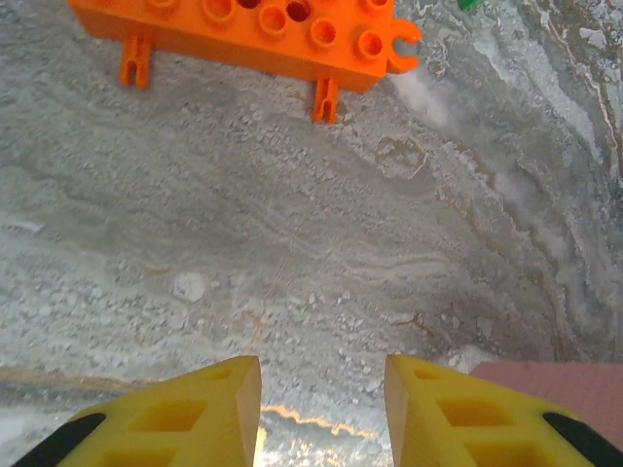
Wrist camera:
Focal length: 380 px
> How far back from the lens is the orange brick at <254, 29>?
117 millimetres
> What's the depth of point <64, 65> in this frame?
120 millimetres
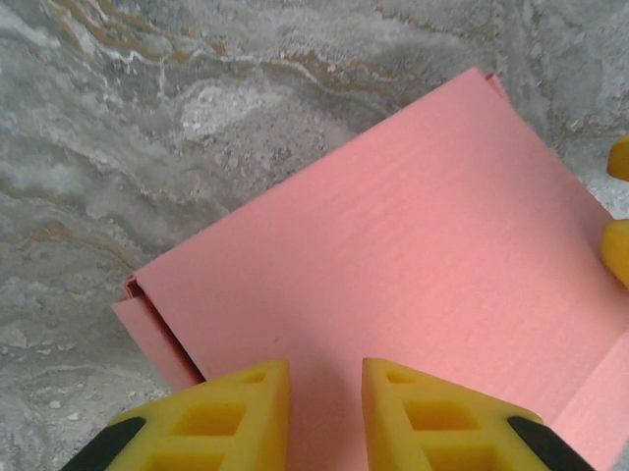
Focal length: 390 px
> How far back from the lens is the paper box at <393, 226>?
115 millimetres
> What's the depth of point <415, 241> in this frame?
115 millimetres
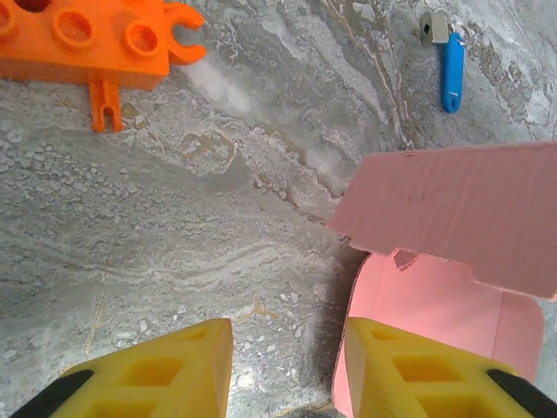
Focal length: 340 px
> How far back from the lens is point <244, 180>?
138 millimetres
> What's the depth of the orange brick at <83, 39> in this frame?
87 millimetres
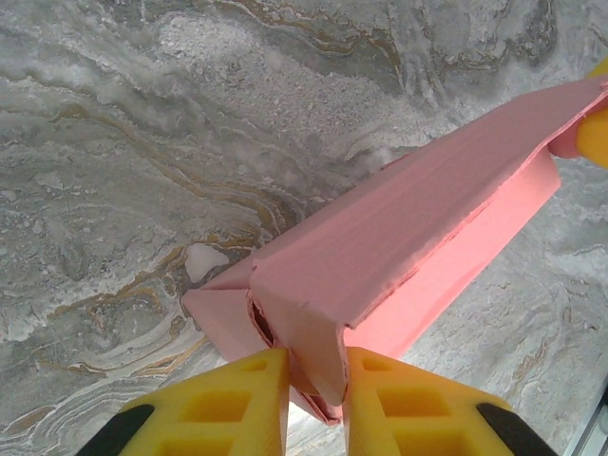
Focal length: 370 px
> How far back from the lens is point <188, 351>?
181 millimetres
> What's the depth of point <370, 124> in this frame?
253 millimetres
